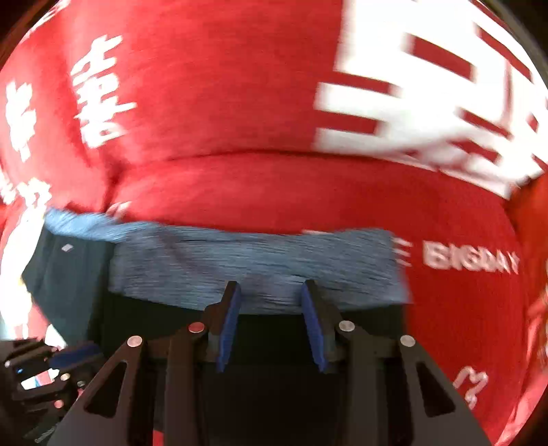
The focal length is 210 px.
The picture puts pixel <327, 90> at a depth of 13 cm.
The scene depth at pixel <353, 161> is 21 cm.
Pixel <228, 279> sits 13 cm from the camera.
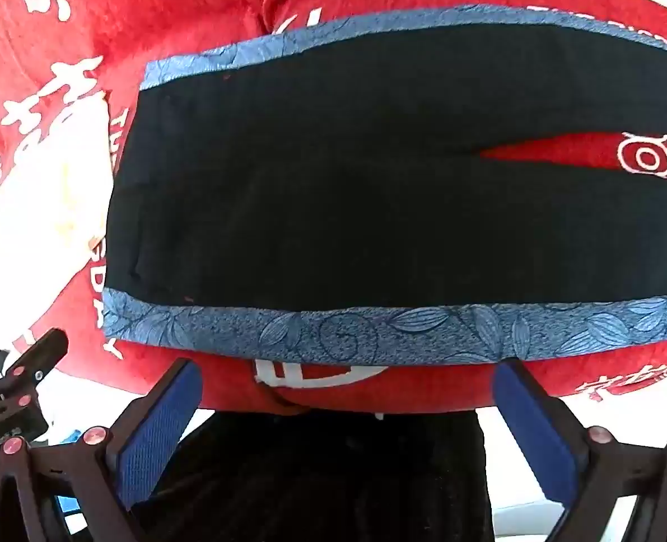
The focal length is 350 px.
The picture puts pixel <153, 372> at a depth of 37 cm.
The scene depth at pixel <293, 54> is 33 cm.
Pixel <473, 38> sits 27 cm from the camera.
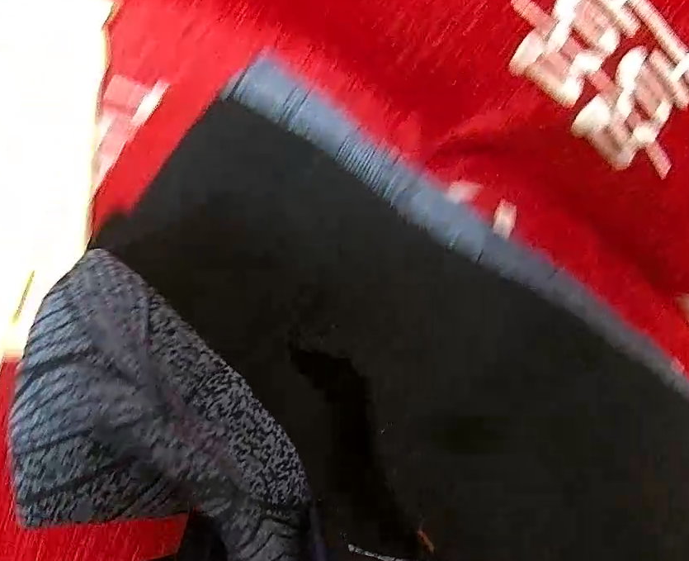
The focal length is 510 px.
The picture puts pixel <158, 541> at a depth of 17 cm.
The scene depth at pixel <352, 468> is 23 cm.
Pixel <137, 478> sits 9 cm from the camera.
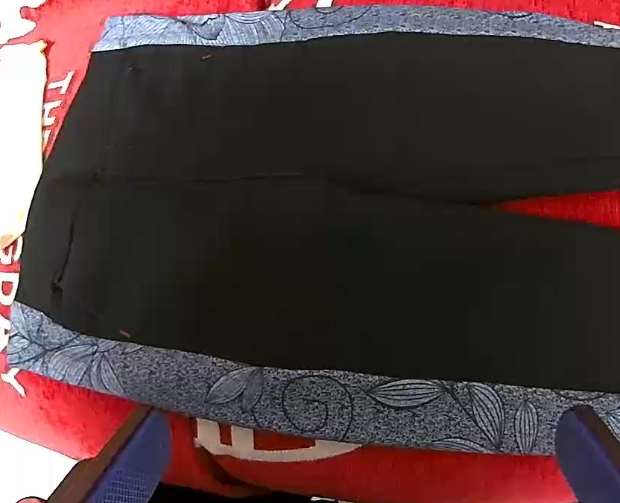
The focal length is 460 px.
The picture puts pixel <157, 115> at a depth of 38 cm.
The scene depth at pixel <581, 356> is 27 cm.
Pixel <570, 114> sits 31 cm from the camera.
